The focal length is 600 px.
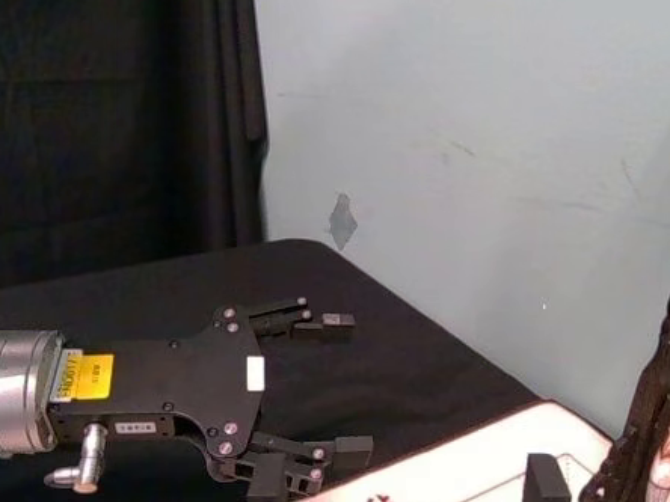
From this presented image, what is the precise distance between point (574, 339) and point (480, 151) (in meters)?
0.179

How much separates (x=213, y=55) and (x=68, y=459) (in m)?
0.614

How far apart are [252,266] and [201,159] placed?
272 millimetres

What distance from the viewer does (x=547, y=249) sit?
1.521ft

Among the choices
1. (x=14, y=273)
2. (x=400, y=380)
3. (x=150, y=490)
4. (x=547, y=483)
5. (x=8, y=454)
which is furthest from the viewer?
(x=14, y=273)

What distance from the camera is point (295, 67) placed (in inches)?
31.21

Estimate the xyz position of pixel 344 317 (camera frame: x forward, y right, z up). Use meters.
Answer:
(0.332, 0.006, -0.037)

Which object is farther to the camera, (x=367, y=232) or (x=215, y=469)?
(x=367, y=232)

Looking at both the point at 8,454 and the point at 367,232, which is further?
the point at 367,232

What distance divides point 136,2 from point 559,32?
668mm

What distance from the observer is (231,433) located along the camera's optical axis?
27.2cm

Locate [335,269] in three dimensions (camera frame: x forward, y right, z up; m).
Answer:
(0.727, 0.002, -0.023)

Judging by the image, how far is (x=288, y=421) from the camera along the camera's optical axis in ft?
1.506

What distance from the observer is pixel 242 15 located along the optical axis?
86.7 cm

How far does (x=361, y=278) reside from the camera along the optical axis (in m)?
0.700

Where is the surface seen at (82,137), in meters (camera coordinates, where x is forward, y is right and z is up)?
(0.907, -0.369, 0.165)

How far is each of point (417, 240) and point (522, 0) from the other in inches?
10.00

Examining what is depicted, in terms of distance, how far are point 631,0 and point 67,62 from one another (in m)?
0.754

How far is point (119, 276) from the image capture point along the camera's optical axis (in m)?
0.709

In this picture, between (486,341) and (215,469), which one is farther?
(486,341)

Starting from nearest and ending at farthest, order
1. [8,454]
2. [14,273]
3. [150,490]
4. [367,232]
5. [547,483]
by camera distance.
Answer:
[547,483] < [8,454] < [150,490] < [367,232] < [14,273]

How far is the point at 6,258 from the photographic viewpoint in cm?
91.0

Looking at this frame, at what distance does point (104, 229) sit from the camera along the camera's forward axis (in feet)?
3.175
